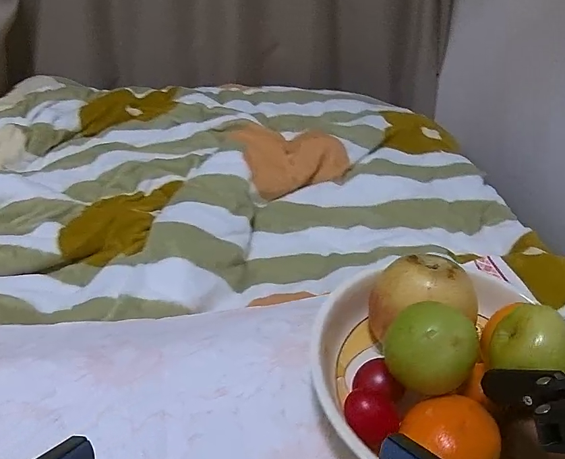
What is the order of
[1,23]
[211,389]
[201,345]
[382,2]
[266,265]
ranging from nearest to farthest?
[211,389], [201,345], [266,265], [1,23], [382,2]

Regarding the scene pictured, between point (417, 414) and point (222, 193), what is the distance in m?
0.554

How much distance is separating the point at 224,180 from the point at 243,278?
0.180 meters

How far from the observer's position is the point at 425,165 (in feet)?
3.138

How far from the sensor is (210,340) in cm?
32.9

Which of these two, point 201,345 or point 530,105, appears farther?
point 530,105

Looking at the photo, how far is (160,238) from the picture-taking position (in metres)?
0.635

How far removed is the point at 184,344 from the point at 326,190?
57.8 cm

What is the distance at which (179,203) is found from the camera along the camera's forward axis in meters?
0.728

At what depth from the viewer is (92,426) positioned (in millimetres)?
260

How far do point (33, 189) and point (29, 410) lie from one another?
1.925 ft

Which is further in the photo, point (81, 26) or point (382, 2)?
point (382, 2)

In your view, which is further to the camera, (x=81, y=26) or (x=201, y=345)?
(x=81, y=26)

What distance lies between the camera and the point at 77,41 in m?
1.194

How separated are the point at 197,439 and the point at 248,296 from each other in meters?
0.374

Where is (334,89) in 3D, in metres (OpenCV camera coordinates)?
(0.157, -0.425, 1.475)

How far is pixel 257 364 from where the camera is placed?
12.27 inches

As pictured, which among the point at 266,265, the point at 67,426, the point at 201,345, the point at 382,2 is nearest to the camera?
the point at 67,426

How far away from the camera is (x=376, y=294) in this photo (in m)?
0.316

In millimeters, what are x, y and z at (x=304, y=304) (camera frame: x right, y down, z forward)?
(17, 57, 381)

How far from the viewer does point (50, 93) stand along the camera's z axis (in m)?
1.067

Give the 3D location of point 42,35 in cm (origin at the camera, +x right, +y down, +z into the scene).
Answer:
(-59.5, -53.3, 113.9)

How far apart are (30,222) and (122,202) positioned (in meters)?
0.147
